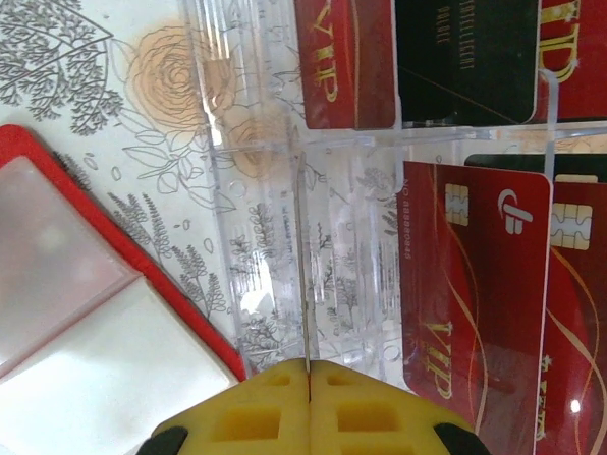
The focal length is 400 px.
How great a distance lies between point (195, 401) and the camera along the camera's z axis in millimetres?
186

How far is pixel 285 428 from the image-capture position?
63 mm

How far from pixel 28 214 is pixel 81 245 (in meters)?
0.024

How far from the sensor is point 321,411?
67mm

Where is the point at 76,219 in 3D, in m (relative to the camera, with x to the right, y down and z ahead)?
(-0.089, -0.003, 0.155)

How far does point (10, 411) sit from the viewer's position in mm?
179

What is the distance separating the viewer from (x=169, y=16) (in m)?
0.150

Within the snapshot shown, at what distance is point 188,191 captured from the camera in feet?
0.551

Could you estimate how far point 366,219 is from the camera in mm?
182

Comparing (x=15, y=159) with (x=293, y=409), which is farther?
(x=15, y=159)

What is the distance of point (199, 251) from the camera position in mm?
175

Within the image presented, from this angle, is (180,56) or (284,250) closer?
(180,56)

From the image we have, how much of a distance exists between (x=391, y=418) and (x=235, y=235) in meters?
0.119

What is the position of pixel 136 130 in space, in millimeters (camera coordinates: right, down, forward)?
(-67, -39, 159)

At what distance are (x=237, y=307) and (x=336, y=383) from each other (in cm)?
11.3

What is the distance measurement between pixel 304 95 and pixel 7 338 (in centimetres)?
16.2

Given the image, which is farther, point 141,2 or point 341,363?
point 341,363
